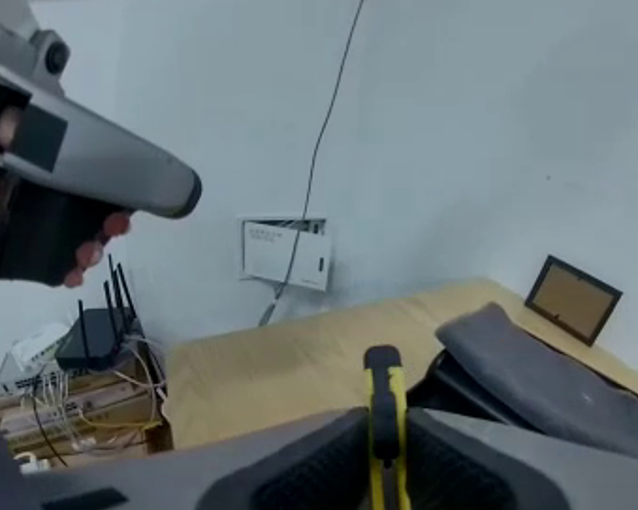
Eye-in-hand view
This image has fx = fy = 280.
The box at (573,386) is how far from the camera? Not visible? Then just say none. That's 0.171 m.
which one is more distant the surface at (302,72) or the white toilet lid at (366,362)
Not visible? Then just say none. none
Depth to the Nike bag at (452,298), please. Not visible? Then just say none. none
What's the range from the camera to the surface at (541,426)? Estimated at 0.147 m.
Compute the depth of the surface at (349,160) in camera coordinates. Estimated at 0.941 m.
